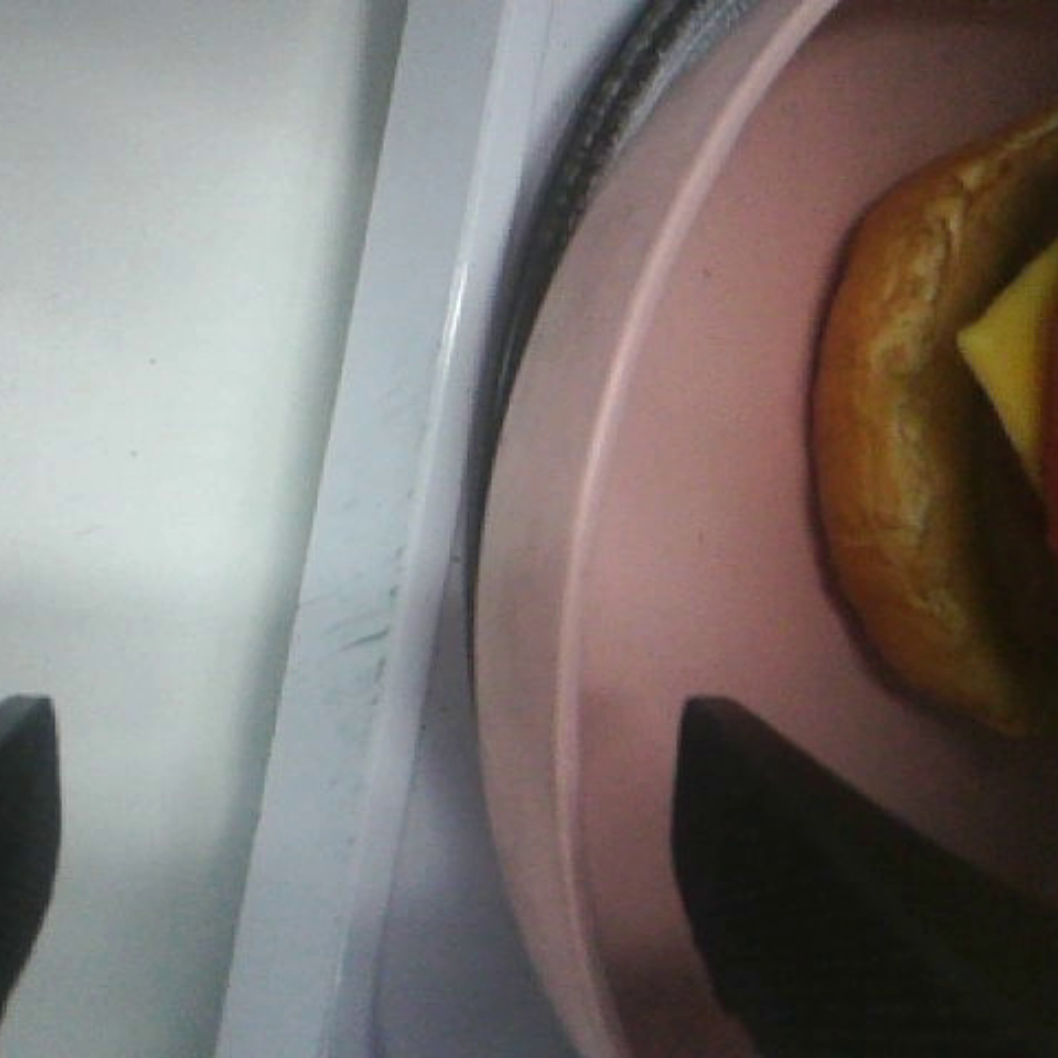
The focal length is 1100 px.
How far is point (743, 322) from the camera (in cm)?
17.3
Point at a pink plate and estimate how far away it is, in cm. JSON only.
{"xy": [671, 574], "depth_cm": 17.3}
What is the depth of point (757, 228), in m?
0.171
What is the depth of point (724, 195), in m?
0.168
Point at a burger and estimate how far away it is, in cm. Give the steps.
Pixel: (944, 452)
Edges: (943, 159), (943, 704)
Size in the image = 704 - 159 = 545 px
True size ≈ 9.0 cm
Distance = focal length · true size / size in the image = 1100 · 9.0 / 545 = 18.2 cm
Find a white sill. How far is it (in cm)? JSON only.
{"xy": [373, 554], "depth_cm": 16.2}
